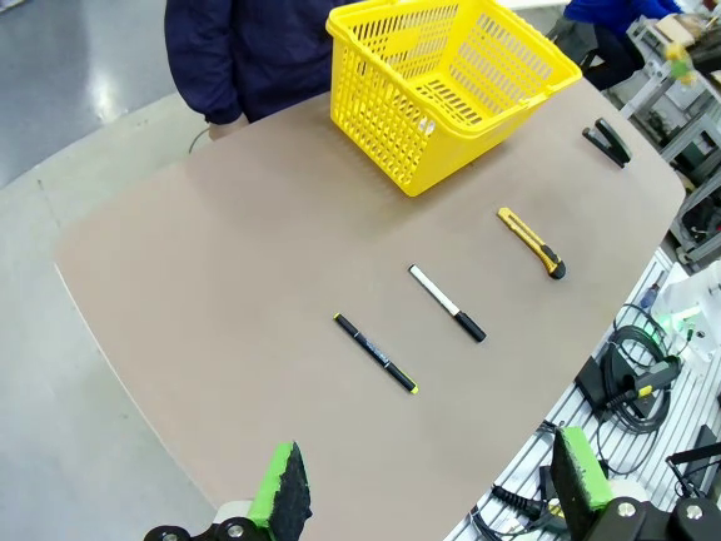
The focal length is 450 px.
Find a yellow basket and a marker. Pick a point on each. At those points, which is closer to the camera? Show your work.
Yellow basket: at (438, 78), depth ≈ 78.2 cm
Marker: at (460, 316), depth ≈ 59.5 cm
Depths: 59.5 < 78.2
Closer: marker
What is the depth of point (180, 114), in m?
1.64
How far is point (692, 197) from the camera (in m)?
2.05
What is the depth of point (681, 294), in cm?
91.5
